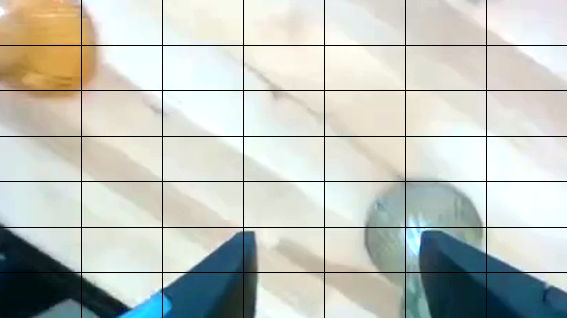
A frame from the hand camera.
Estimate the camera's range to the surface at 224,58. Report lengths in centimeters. 27.6 centimetres
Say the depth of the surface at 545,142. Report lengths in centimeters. 24.7 centimetres
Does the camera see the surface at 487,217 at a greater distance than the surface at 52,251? no
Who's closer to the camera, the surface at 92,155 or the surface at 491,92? the surface at 491,92
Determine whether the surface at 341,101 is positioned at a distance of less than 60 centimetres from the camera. yes
